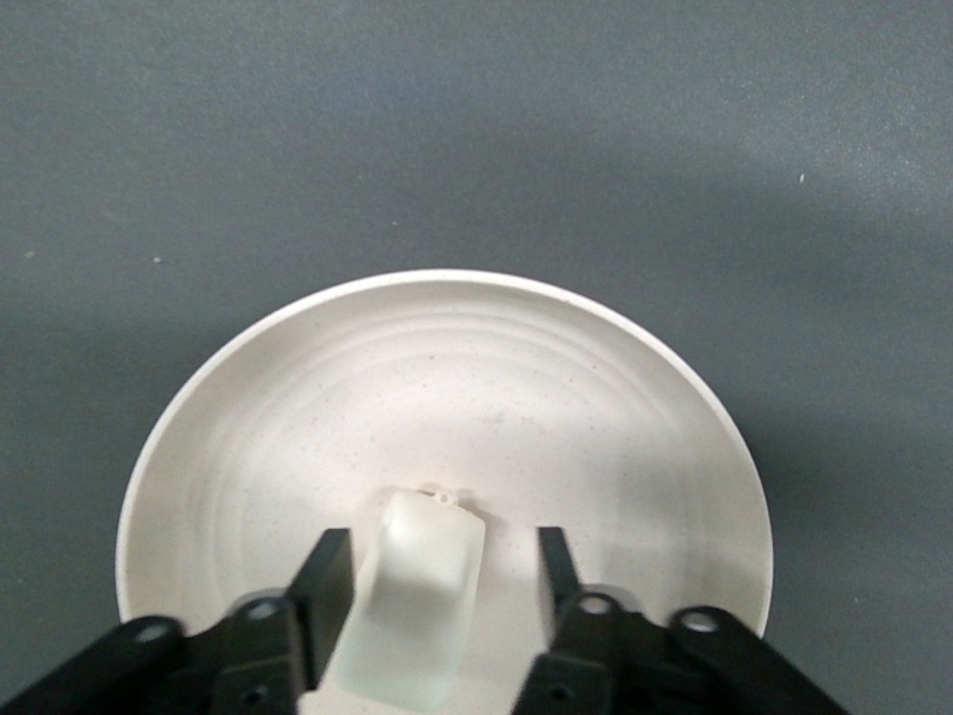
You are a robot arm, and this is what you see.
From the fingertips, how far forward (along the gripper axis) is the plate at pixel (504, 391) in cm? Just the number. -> 2.5
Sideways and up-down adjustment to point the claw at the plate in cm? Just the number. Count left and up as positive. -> -1.8, 5.2
